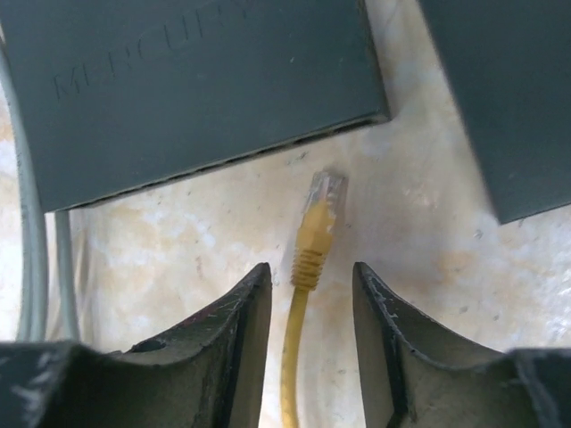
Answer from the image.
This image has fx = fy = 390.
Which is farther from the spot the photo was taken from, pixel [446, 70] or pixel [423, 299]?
My answer is pixel [423, 299].
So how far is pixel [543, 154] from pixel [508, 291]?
Approximately 0.052 m.
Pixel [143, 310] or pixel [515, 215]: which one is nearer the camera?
Pretty sure it's pixel [515, 215].
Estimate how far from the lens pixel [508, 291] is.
Maybe 0.128 m.
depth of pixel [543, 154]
I'd say 0.099 m.
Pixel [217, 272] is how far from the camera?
Estimated at 0.179 m.
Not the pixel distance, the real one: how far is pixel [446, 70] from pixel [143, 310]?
Roughly 0.175 m.
